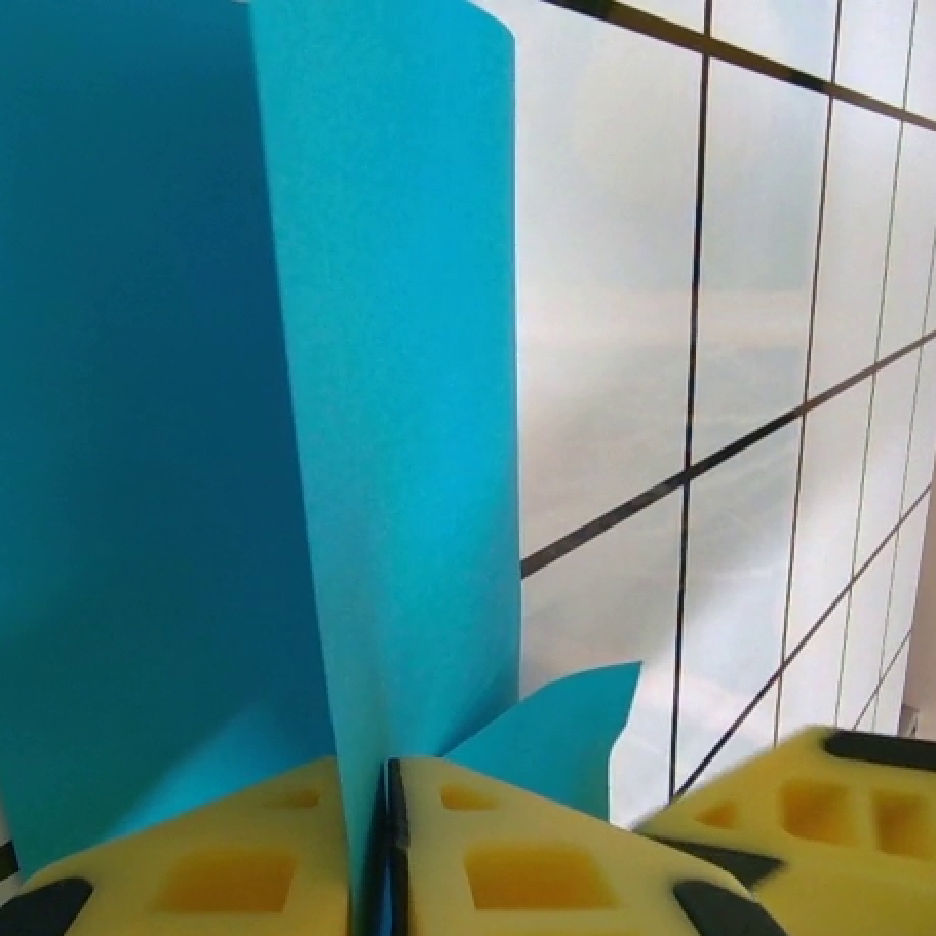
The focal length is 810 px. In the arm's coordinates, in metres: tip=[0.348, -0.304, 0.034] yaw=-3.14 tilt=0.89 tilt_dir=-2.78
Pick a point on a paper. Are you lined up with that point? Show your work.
Paper: at (150, 391)
Going straight down, the gripper lands at: (263, 736)
Offset right in the picture: about -0.015 m
Offset up in the picture: about 0.046 m
Picture right, in the arm's axes = (cos(yaw), sin(yaw)) = (cos(-3.14), sin(-3.14)) = (-1.000, -0.002)
Picture up, in the arm's axes = (-sin(yaw), cos(yaw)) = (0.002, -1.000)
Move = offset right * picture right + offset up * picture up = -0.015 * (-1.000, -0.002) + 0.046 * (0.002, -1.000) = (0.015, -0.046) m
Goal = tip + move = (0.348, -0.304) + (0.015, -0.046) = (0.363, -0.350) m
Distance to move = sqrt(0.015^2 + (-0.046)^2) = 0.048 m
Lined up (within 0.02 m)? 0.048 >= 0.02, so no
